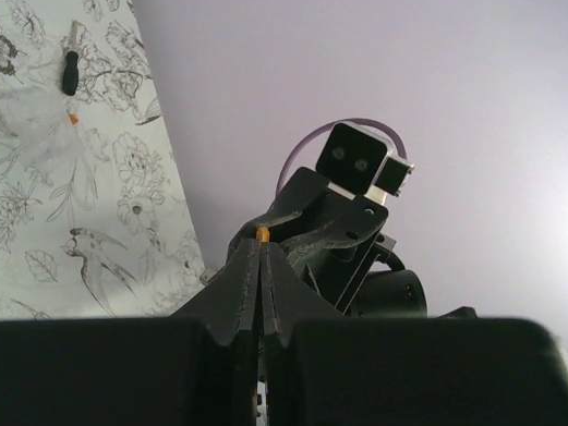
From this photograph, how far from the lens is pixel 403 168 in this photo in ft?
0.938

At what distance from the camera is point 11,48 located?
486mm

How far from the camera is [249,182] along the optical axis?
32.85 inches

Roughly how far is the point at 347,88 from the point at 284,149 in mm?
162

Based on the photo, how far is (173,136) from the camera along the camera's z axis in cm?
84.3

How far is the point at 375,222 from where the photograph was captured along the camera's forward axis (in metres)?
0.247

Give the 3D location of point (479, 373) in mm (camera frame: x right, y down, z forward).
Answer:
(15, 12, 33)

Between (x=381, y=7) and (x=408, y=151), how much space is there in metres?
0.264

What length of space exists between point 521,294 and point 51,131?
31.60 inches

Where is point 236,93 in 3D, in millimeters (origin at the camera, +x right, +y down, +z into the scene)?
(-94, -234, 820)

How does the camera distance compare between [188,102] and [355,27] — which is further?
[188,102]

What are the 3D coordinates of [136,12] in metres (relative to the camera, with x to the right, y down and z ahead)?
(-0.299, -0.407, 0.835)

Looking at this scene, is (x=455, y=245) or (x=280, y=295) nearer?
(x=280, y=295)

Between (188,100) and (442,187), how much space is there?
1.674 feet

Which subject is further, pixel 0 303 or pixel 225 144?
pixel 225 144

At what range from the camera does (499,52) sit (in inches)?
28.53

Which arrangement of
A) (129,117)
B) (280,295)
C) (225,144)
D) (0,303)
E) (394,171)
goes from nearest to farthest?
(280,295) < (394,171) < (0,303) < (129,117) < (225,144)

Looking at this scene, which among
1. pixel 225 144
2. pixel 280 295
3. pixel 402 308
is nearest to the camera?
pixel 280 295

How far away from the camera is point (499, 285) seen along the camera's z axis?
2.582 feet

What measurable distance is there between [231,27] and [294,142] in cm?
25.4

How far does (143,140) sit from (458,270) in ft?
2.006

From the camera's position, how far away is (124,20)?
29.77 inches

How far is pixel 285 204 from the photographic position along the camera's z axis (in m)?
0.234
